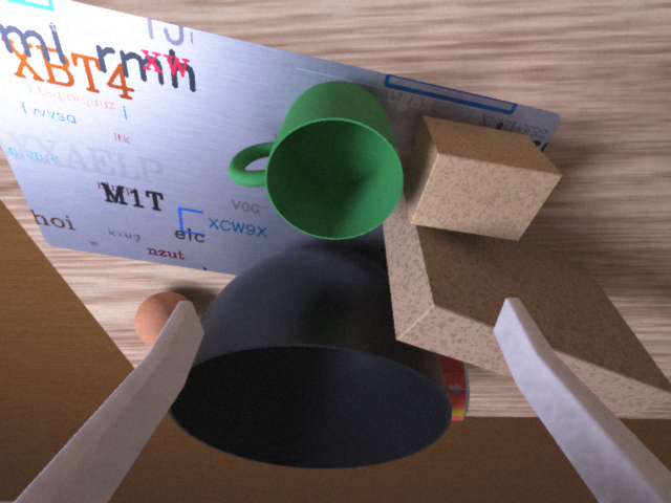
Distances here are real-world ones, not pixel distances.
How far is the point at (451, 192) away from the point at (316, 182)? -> 4 in.
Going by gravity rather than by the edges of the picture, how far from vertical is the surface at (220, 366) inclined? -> 13 deg.
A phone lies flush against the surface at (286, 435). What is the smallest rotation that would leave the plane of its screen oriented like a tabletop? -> 88 deg.
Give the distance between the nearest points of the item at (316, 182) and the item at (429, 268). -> 1 in.
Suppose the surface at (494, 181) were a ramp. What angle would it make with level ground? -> 0 deg.
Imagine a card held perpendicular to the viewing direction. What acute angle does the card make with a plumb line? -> 48 deg.
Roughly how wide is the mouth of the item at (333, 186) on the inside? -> 3 in.
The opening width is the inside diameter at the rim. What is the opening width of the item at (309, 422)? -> 9 in.
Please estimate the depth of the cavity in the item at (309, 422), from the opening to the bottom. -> 5 in.
